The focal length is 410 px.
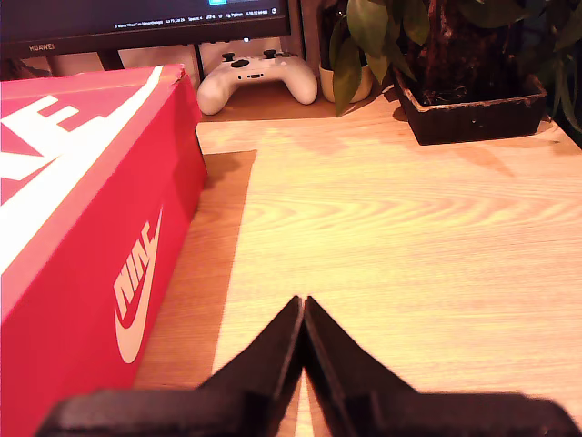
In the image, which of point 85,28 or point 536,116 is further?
point 85,28

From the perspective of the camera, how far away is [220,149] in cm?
47.2

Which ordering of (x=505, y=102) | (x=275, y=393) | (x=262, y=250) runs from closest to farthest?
(x=275, y=393)
(x=262, y=250)
(x=505, y=102)

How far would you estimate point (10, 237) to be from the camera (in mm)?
189

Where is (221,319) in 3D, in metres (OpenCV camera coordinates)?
(-0.051, 0.068, 0.279)

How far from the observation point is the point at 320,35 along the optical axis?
495mm

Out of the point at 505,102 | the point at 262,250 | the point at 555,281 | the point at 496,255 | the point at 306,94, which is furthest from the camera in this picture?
the point at 306,94

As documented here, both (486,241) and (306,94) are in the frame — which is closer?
(486,241)

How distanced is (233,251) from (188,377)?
109 millimetres

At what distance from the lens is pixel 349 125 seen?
1.575 ft

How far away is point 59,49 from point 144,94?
0.209m

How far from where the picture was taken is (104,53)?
1.533ft

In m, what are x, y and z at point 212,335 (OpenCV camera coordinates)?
(-0.055, 0.076, 0.270)

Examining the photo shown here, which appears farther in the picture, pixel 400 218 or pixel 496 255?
pixel 400 218

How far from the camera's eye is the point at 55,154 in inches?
10.05

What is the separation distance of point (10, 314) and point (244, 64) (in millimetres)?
462

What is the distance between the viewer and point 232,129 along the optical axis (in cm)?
51.0

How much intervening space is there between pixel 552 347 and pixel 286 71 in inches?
16.77

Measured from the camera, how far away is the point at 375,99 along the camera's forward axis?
0.526 meters

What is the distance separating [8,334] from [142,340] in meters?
0.121

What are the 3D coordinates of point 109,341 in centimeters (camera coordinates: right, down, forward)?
(-10.1, 6.7, 22.5)

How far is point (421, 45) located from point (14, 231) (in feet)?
1.316

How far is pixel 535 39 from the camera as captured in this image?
1.376 feet
